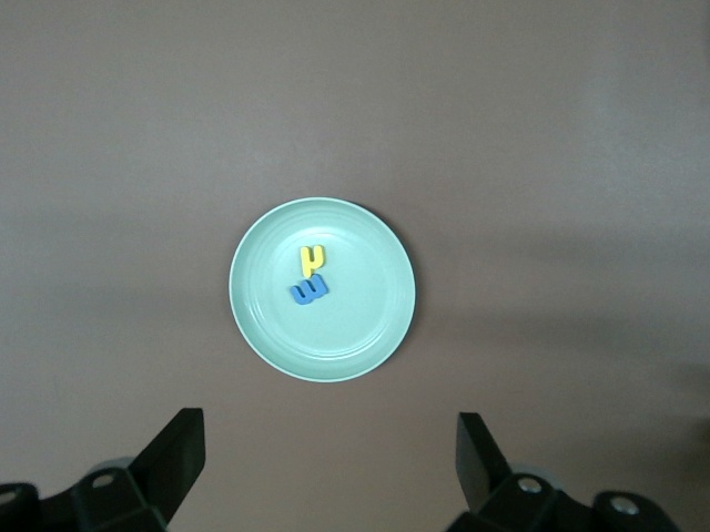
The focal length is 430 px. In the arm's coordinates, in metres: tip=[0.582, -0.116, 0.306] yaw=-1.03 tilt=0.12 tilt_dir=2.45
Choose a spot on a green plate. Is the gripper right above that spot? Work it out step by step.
Green plate: at (366, 331)
Spot straight below the gripper: (381, 292)
Error right in the image ≈ -0.017 m
Error up in the image ≈ -0.044 m
Image right, in the arm's axes = (cos(yaw), sin(yaw)) = (cos(-1.03), sin(-1.03)) = (0.515, -0.857)
Image up, in the arm's axes = (-sin(yaw), cos(yaw)) = (0.857, 0.515)
Move = error right * image right + error up * image up = -0.017 * (0.515, -0.857) + (-0.044) * (0.857, 0.515) = (-0.046, -0.008) m
Target = tip + move = (0.582, -0.116) + (-0.046, -0.008) = (0.536, -0.124) m
Length of the move = sqrt((-0.046)^2 + (-0.008)^2) = 0.047 m
Lined up (within 0.02 m)? 0.047 >= 0.02, so no
